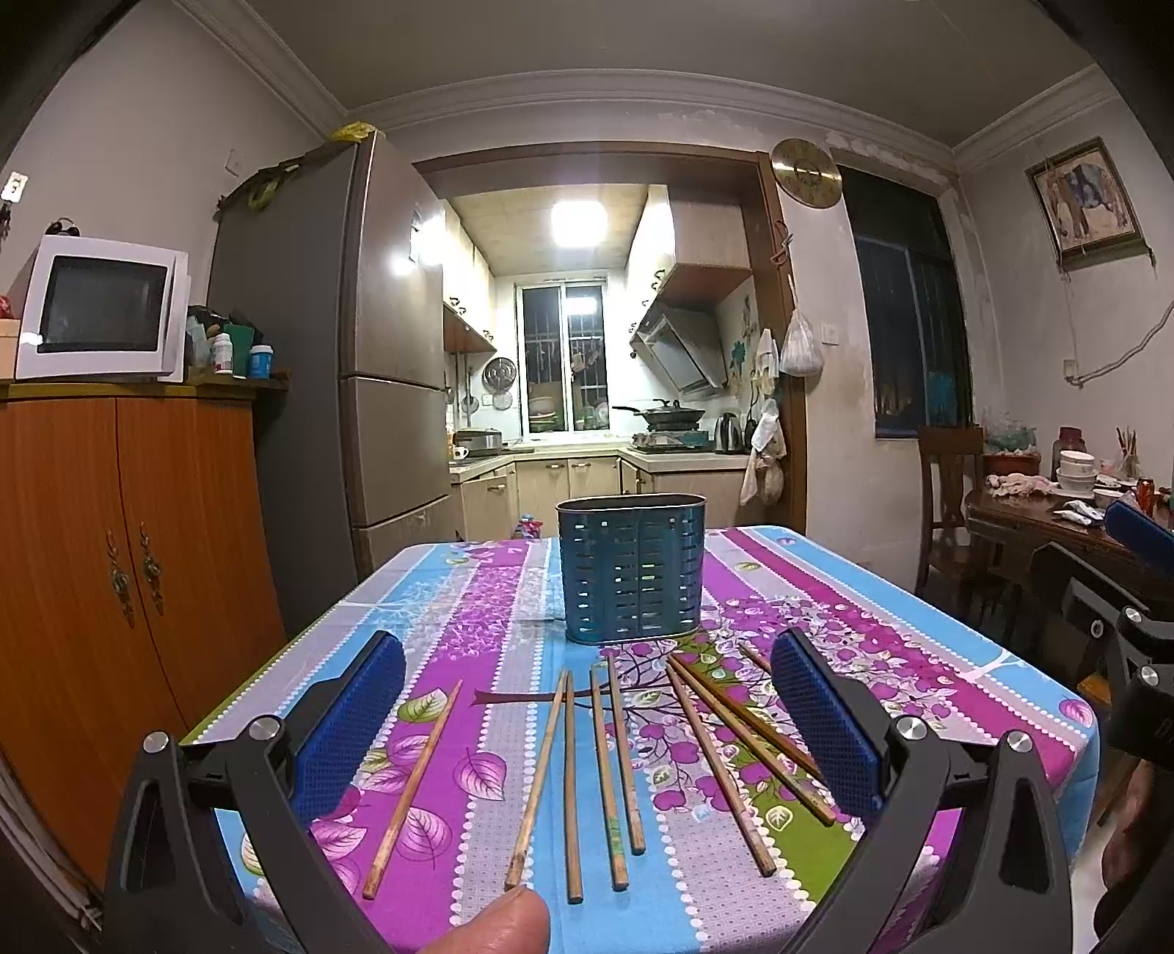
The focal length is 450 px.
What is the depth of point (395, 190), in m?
0.959
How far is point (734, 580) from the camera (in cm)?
60.0
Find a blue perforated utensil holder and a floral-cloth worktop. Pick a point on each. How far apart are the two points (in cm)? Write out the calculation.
Blue perforated utensil holder: at (631, 569), depth ≈ 43.6 cm
Floral-cloth worktop: at (917, 646), depth ≈ 35.4 cm
Difference in the image plane ≈ 30.7 cm
Depth difference = 43.6 − 35.4 = 8.2 cm
Straight-line distance = √(difference in the image plane² + depth difference²) = √(30.7² + 8.2²) = 31.8 cm
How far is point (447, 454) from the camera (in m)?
1.447
